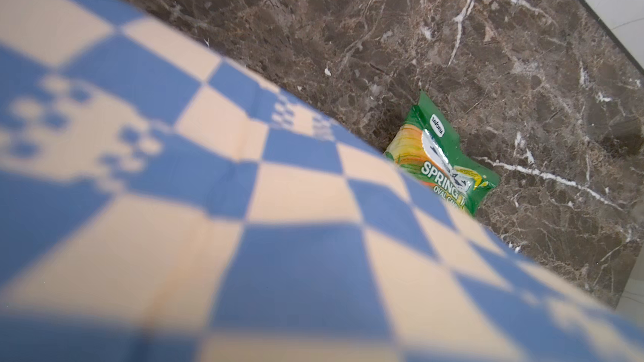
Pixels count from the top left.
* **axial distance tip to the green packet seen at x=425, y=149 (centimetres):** 16.5
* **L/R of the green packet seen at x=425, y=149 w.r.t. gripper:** right
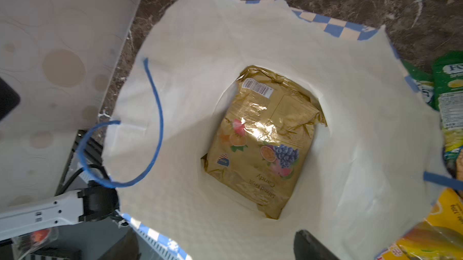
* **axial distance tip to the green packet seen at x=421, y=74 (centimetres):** 24.6
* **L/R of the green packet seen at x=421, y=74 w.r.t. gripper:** right
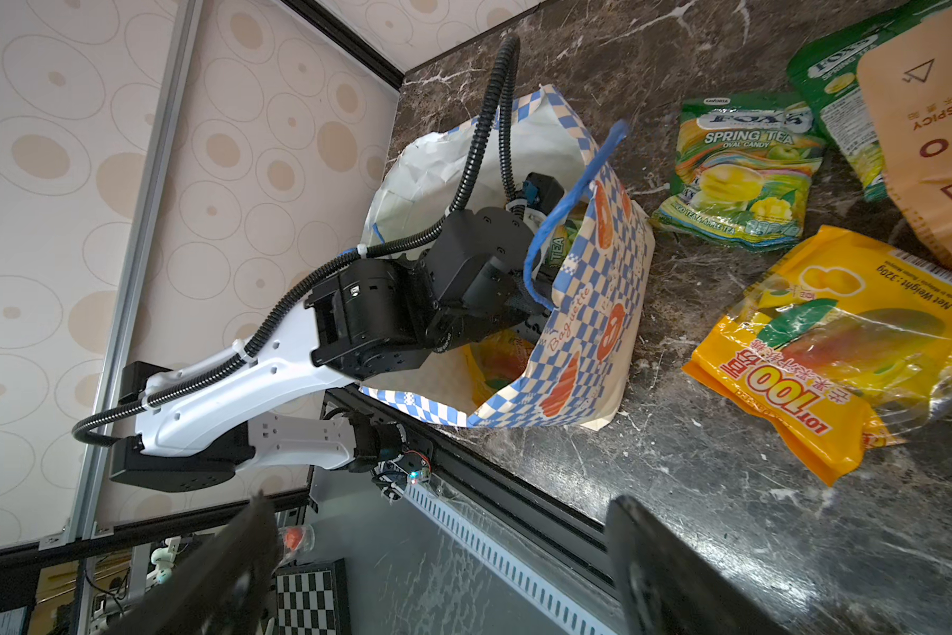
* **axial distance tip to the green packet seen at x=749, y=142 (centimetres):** 31.7
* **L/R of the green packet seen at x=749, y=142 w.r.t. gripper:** right
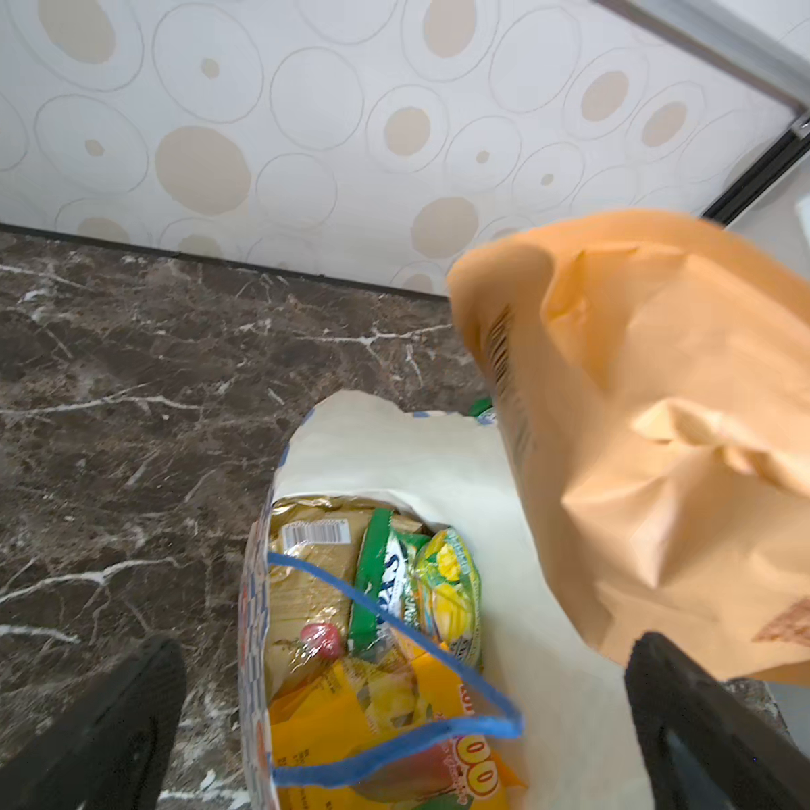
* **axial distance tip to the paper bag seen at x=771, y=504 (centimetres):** 1.1
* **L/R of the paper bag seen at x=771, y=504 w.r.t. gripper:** right
